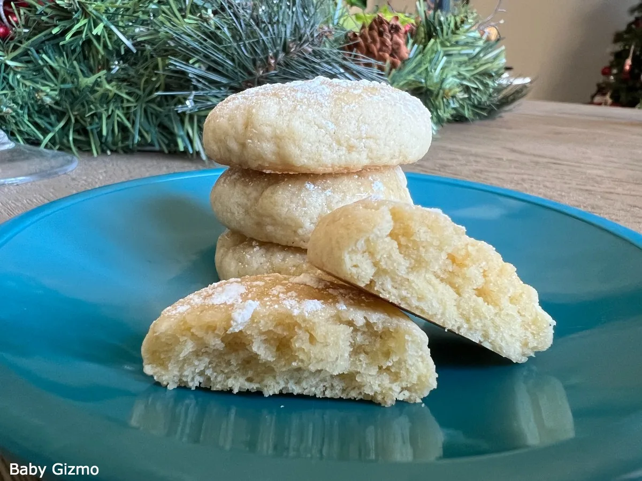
length estimate for the cookie @ (291, 343) = 0.070 m
distance from camera to the cookie @ (291, 343) = 0.205 m
